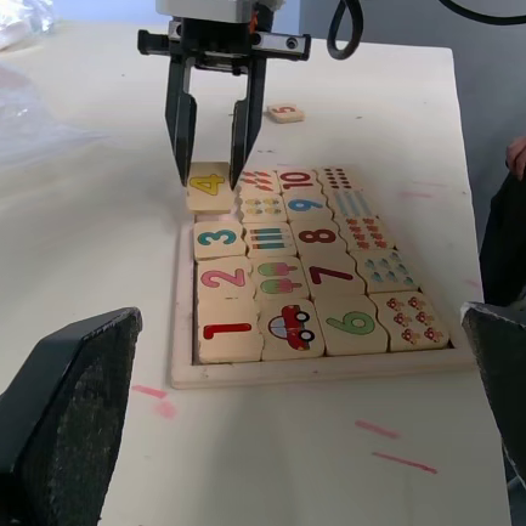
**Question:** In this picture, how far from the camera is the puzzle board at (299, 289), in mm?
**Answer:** 237 millimeters from the camera.

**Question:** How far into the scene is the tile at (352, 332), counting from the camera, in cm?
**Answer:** 21.4 centimeters or so.

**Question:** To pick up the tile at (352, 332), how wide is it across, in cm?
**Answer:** Close to 2.6 centimeters.

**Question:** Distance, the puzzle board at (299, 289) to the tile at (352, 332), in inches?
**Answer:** They're about 1.4 inches apart.

